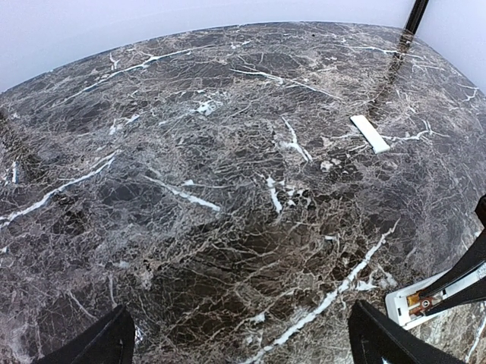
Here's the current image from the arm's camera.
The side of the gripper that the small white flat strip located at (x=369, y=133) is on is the right.
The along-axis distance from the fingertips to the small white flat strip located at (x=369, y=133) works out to 23.7 cm.
